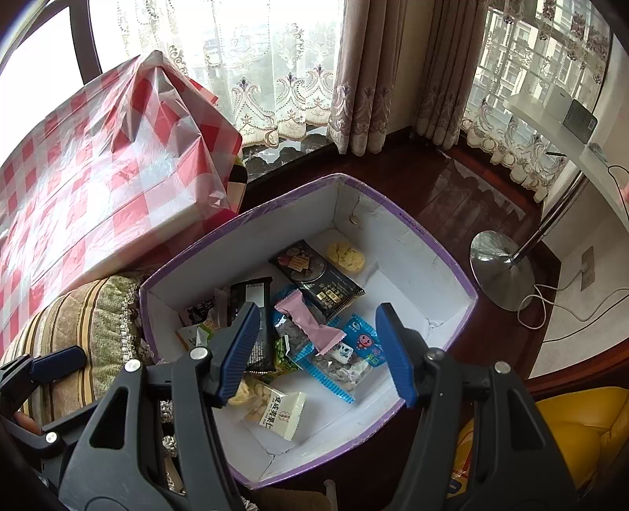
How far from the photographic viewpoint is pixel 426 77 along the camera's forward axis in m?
1.060

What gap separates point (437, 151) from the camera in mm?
1486

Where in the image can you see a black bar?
(265, 331)

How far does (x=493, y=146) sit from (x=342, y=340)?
5.090 feet

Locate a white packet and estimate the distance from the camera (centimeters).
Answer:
(281, 409), 23.3 centimeters

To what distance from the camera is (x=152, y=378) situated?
61 mm

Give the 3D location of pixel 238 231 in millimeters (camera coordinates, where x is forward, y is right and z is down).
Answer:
(276, -95, -16)

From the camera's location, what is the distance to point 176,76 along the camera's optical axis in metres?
0.292

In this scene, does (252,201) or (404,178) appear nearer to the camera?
(252,201)

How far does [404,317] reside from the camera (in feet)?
1.053

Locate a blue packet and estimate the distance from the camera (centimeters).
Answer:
(346, 366), 26.6 centimeters

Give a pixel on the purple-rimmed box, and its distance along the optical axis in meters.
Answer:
[397,219], 0.291 meters

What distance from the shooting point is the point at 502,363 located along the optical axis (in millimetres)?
62

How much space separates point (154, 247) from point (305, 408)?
261 mm

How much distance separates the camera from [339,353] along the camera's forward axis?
0.859ft

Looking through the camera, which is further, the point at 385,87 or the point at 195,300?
the point at 385,87

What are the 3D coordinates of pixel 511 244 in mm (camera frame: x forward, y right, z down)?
(954, 994, -2)

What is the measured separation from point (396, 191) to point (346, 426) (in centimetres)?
120.0

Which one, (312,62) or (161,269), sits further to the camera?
(312,62)

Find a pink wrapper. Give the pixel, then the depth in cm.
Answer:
[311,326], 26.8 cm

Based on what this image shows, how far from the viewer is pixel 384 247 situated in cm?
33.7

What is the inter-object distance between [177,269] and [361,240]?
263 mm
